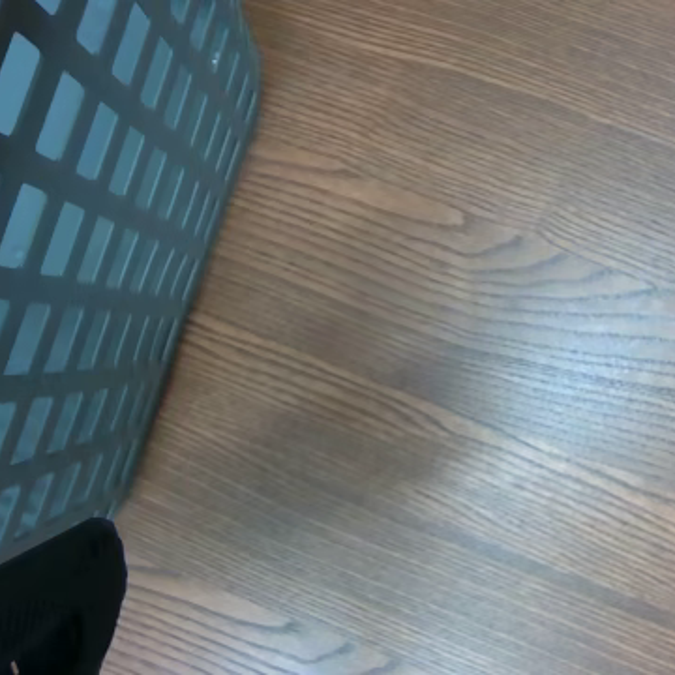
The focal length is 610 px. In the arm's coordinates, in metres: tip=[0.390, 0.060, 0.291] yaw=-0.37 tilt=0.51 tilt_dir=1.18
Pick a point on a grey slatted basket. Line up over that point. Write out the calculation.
Grey slatted basket: pixel (30, 179)
Spot straight below the gripper: (424, 417)
Offset right in the image ≈ -0.120 m
Offset up in the image ≈ 0.086 m
Image right, in the arm's axes = (cos(yaw), sin(yaw)) = (cos(-0.37), sin(-0.37)) = (0.932, -0.362)
Image up, in the arm's axes = (-sin(yaw), cos(yaw)) = (0.362, 0.932)
Move = offset right × image right + offset up × image up = -0.120 × (0.932, -0.362) + 0.086 × (0.362, 0.932) = (-0.081, 0.124) m
New position = tip + move = (0.390, 0.060) + (-0.081, 0.124) = (0.309, 0.184) m
Distance to move = √((-0.081)² + 0.124²) = 0.148 m
Lined up before moving (within 0.02 m)? 0.148 ≥ 0.02, so no
